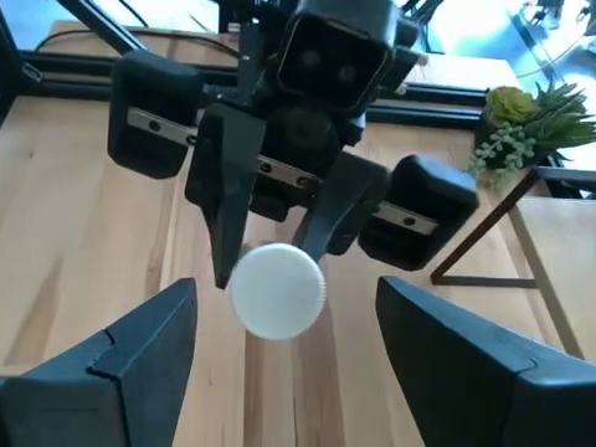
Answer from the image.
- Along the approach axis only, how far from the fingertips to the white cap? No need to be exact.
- 6 mm
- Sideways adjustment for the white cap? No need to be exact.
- Left by 5 mm
